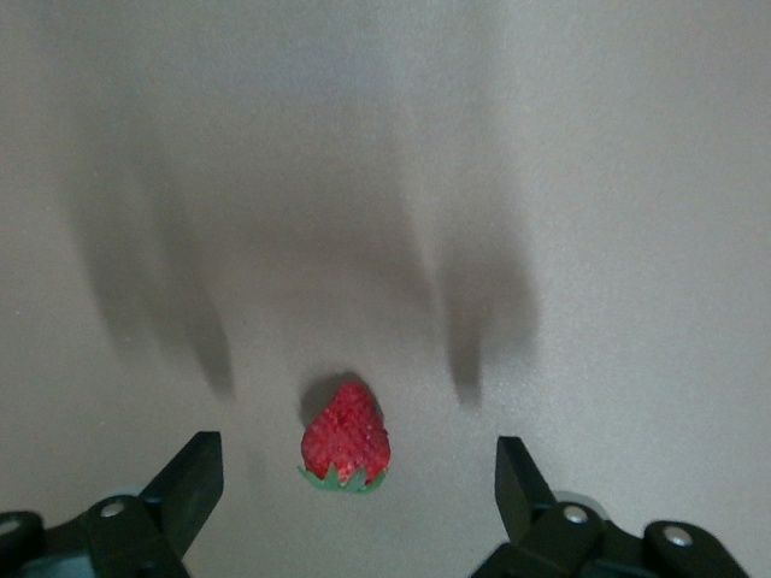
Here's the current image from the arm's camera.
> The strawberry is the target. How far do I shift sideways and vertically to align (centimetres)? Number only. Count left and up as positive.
(0.4, 1.2)
